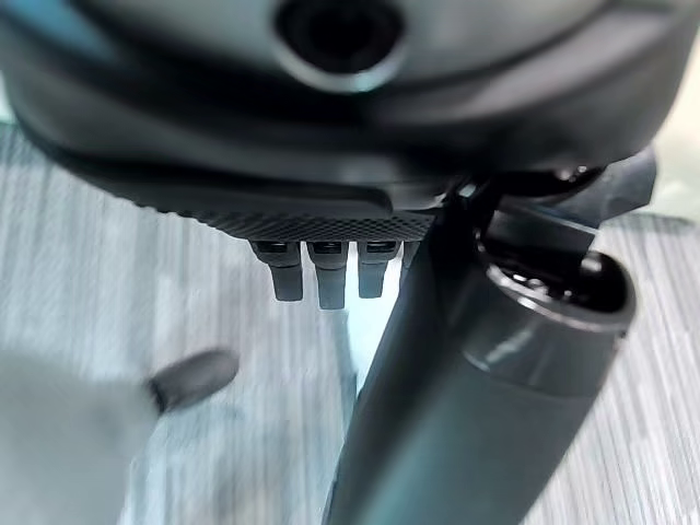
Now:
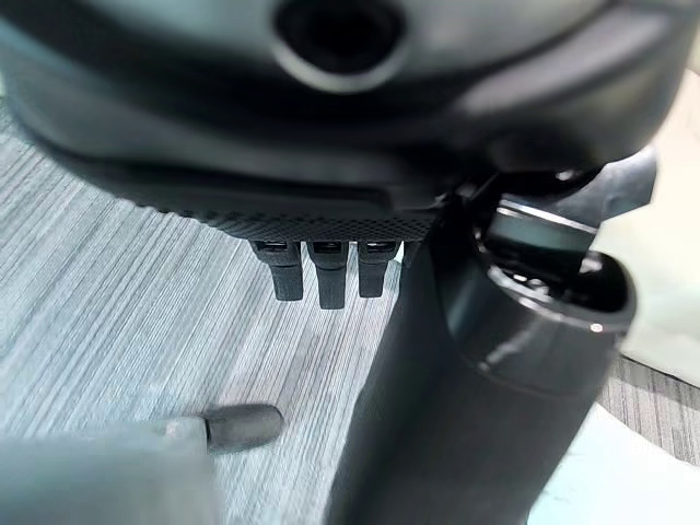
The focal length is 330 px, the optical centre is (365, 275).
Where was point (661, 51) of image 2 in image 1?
on the gripper
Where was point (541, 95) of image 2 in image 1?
on the gripper
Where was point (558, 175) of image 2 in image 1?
on the gripper
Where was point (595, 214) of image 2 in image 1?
on the gripper
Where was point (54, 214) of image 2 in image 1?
out of view
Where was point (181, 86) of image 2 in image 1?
on the gripper
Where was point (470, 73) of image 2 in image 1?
on the gripper
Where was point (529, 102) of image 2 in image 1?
on the gripper
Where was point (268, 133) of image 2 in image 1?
on the gripper
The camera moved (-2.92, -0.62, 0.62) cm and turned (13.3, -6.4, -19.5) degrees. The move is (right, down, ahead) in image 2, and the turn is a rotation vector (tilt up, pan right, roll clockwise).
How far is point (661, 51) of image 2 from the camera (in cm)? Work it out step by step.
Match in image 1: it moves with the camera, so can't triangulate
Depth by eye: about 4.5 cm
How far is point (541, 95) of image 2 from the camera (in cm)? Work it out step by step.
Match in image 1: it moves with the camera, so can't triangulate
Depth by eye: about 5.0 cm
